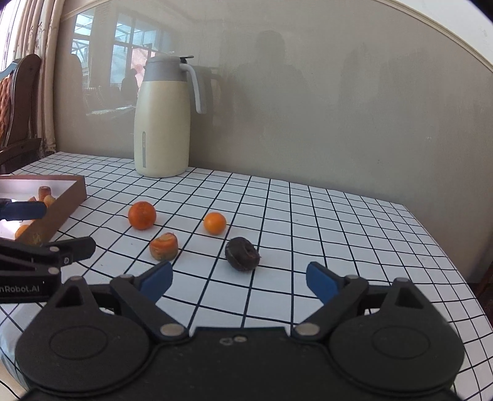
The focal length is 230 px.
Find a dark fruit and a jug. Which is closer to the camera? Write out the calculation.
Dark fruit: at (242, 255), depth ≈ 24.6 cm
Jug: at (161, 126), depth ≈ 43.0 cm
Compare the depths: 24.6 < 43.0
Closer: dark fruit
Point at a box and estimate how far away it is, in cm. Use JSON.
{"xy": [62, 206], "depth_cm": 28.0}
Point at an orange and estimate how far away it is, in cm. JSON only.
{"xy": [142, 212], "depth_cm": 29.5}
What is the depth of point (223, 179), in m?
0.513
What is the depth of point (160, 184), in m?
0.451
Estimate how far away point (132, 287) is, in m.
0.076
